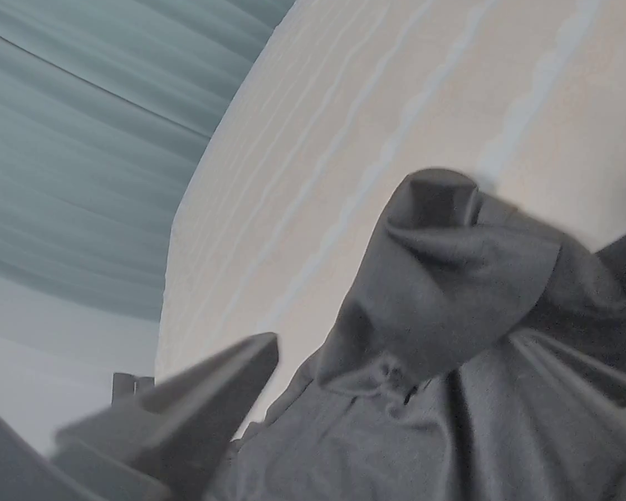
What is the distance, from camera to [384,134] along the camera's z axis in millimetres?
192

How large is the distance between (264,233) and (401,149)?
0.640ft

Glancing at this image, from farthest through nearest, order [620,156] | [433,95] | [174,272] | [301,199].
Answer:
[174,272], [301,199], [433,95], [620,156]

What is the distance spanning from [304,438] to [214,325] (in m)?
0.258

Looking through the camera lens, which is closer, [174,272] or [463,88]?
[463,88]

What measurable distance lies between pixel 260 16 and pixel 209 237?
1.038 metres

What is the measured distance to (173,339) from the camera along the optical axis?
0.650 metres

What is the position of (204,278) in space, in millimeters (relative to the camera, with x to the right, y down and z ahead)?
(-191, 52, 515)

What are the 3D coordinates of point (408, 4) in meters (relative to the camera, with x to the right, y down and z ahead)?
(0.082, -0.235, 0.203)

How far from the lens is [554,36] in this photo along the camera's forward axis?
88mm

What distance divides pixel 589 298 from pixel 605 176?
2.04 inches

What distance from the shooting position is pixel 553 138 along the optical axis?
3.60 inches

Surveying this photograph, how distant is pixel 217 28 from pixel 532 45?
132.1 centimetres

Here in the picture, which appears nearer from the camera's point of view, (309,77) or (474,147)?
(474,147)

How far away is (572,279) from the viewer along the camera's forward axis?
0.071m

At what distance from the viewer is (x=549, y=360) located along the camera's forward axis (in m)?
0.063

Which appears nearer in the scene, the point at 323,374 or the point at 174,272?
the point at 323,374

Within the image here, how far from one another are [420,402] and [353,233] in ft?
0.378

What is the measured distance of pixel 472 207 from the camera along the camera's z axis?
0.106 m

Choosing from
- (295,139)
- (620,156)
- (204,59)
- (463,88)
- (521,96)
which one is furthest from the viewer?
(204,59)

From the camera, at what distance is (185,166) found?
1438 mm

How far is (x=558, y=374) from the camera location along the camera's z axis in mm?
59

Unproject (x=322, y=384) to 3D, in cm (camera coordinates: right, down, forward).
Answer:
(0.3, 7.9, 17.0)
